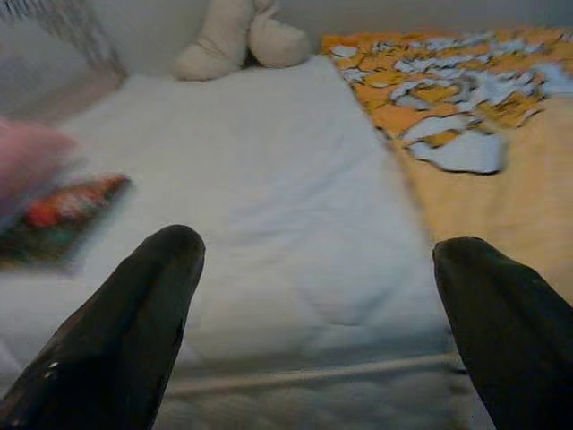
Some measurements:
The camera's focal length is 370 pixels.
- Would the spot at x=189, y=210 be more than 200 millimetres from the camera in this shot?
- Yep
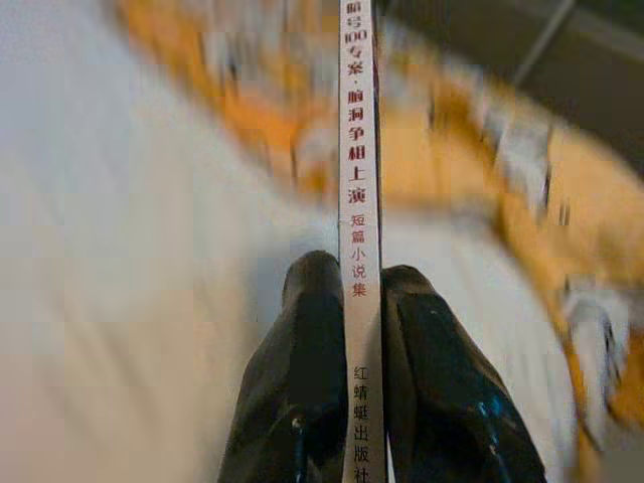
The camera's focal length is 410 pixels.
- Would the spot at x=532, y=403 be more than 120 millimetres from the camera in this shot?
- Yep
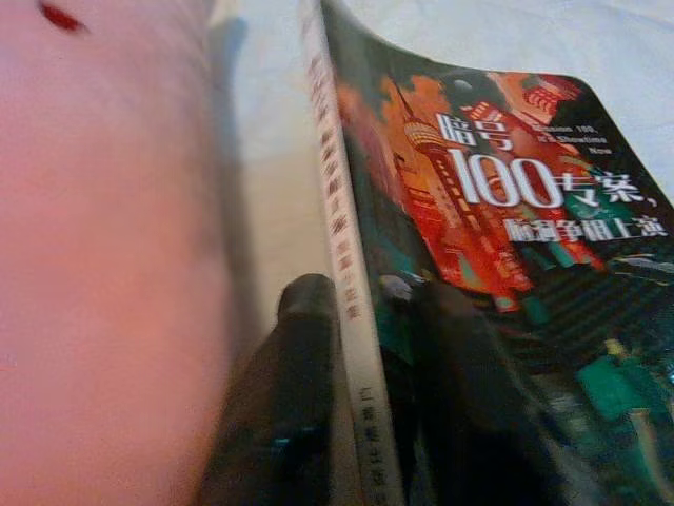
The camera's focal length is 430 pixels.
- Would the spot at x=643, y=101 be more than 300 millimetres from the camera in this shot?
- Nope
